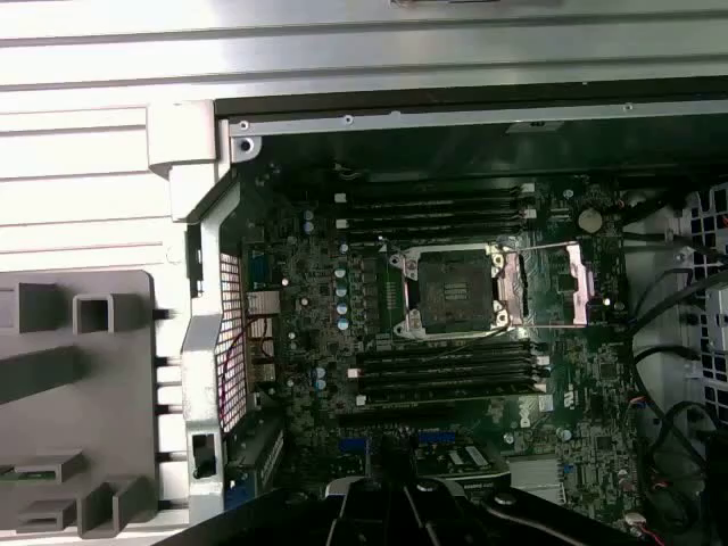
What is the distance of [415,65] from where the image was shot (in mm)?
387

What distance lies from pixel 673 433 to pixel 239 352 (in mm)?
339

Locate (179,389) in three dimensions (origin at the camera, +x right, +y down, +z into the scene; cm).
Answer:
(-15.4, 9.3, 37.7)

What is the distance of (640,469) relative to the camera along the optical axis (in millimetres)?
358

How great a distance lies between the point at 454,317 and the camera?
36.1 cm

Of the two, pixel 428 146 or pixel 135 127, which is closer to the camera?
pixel 428 146

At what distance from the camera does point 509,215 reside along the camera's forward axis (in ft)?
1.188

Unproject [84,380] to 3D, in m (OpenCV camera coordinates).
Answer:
(-0.230, 0.084, 0.369)

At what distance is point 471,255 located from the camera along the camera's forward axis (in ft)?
1.190

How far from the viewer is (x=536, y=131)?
0.242 metres

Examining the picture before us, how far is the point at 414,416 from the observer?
35.9 centimetres

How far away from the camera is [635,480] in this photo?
0.362 meters

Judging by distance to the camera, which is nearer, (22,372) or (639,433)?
(22,372)

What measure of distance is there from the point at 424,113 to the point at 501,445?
27.1 centimetres

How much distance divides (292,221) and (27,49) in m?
0.275

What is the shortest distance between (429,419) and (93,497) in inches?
10.42

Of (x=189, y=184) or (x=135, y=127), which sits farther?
(x=135, y=127)
